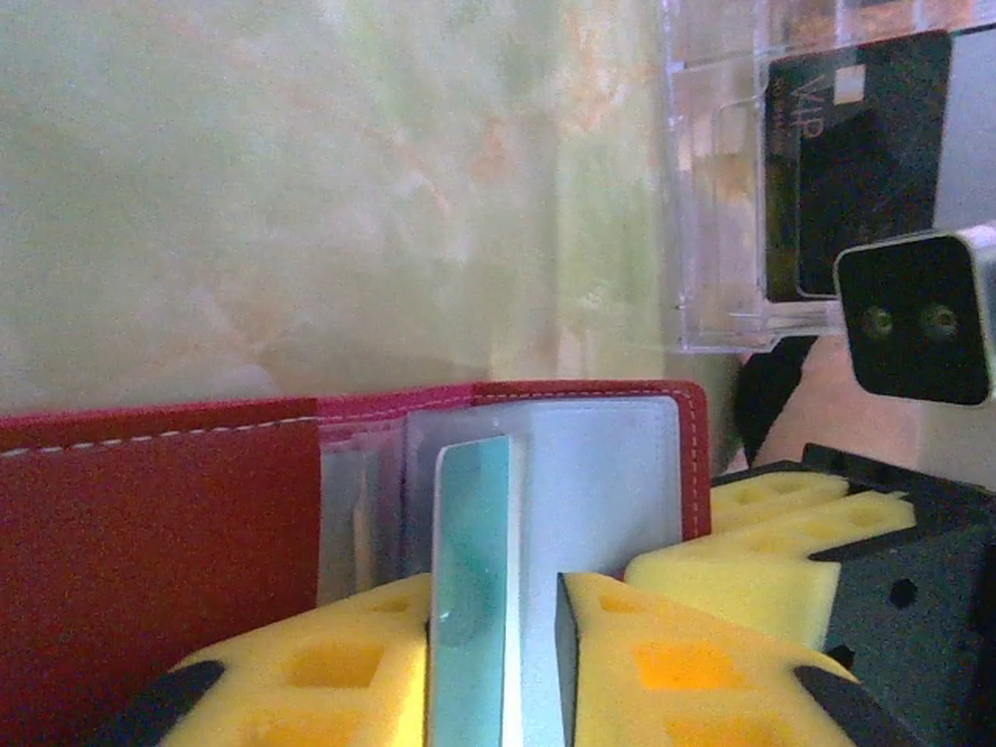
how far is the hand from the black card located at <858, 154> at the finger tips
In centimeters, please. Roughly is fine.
The fingertips are 20 cm from the black card located at <858, 154>.
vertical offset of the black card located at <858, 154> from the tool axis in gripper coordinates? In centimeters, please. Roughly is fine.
The TCP, moving up or down in the gripper's frame to center on the black card located at <858, 154>, needs to go 4 cm up.
